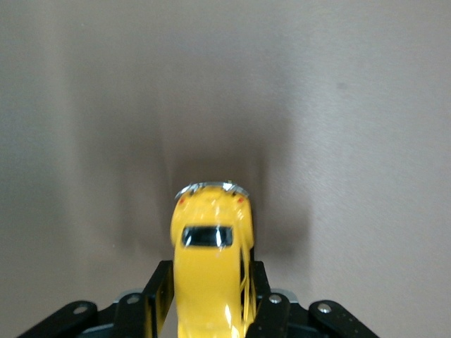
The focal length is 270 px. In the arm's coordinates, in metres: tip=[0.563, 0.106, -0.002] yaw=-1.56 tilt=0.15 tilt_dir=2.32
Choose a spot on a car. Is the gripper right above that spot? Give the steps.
Car: pixel (212, 232)
Going straight down, the gripper lands at: (210, 275)
Offset right in the picture: about 0.005 m
Offset up in the picture: about 0.037 m
Picture right, in the arm's axes = (cos(yaw), sin(yaw)) = (cos(-1.56), sin(-1.56)) = (0.011, -1.000)
Picture up, in the arm's axes = (-sin(yaw), cos(yaw)) = (1.000, 0.011)
Move = offset right * picture right + offset up * picture up = 0.005 * (0.011, -1.000) + 0.037 * (1.000, 0.011) = (0.037, -0.005) m
Target = tip + move = (0.563, 0.106) + (0.037, -0.005) = (0.600, 0.101) m
Length of the move = sqrt(0.037^2 + (-0.005)^2) = 0.037 m
Lined up (within 0.02 m)? 0.037 >= 0.02, so no
